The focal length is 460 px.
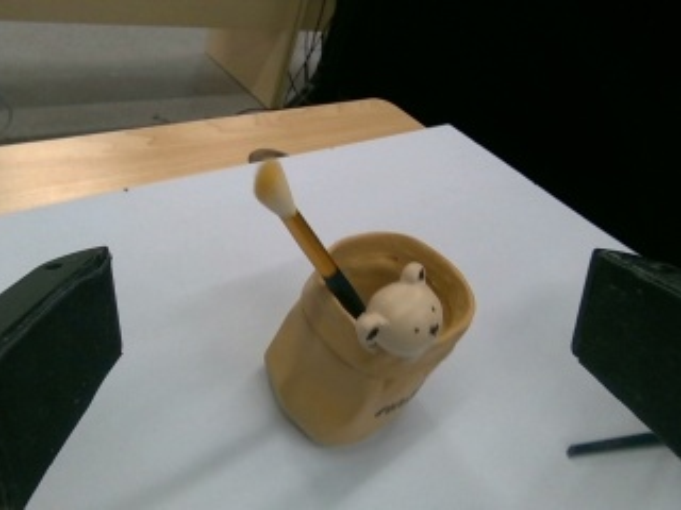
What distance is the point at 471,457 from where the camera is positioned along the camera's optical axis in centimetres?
24.6

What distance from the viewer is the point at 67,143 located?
0.350 metres

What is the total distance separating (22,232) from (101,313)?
22.0 centimetres

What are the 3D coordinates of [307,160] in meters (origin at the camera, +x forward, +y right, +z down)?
(0.408, -0.030, -0.084)

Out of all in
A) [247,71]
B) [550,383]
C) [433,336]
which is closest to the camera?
[433,336]

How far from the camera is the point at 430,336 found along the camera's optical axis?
6.48 inches

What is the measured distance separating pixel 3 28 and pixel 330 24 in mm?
1371

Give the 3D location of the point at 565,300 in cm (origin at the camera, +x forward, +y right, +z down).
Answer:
(37.6, 17.4, 3.6)

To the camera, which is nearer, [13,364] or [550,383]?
[13,364]

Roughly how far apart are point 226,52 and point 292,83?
1.313 feet

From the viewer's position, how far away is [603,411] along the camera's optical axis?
303 mm

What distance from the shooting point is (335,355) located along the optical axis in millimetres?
190

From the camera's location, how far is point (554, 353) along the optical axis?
32.7 centimetres

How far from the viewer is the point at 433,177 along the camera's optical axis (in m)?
0.458

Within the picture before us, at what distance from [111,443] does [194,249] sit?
0.422 feet

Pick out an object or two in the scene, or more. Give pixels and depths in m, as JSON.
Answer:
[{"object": "brush", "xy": [299, 228], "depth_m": 0.159}, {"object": "thin dark stick", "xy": [609, 445], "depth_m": 0.280}]

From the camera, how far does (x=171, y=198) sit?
314 millimetres

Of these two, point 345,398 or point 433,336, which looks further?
point 345,398
